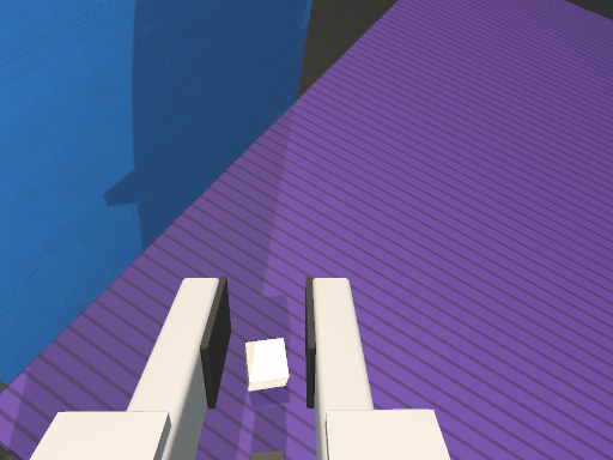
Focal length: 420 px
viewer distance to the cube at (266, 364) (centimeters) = 37
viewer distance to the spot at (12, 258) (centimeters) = 74
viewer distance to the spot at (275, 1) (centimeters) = 108
